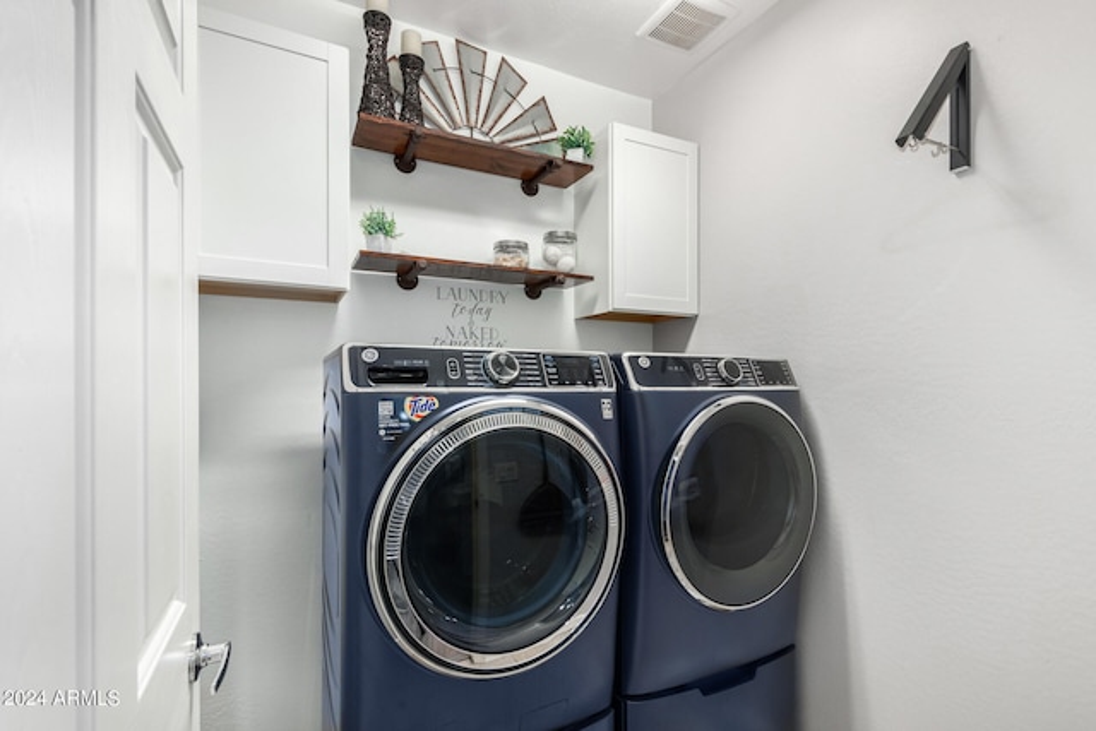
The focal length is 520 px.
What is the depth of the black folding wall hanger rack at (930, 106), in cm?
132.6
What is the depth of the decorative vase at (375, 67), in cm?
171.6
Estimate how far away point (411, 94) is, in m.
1.786
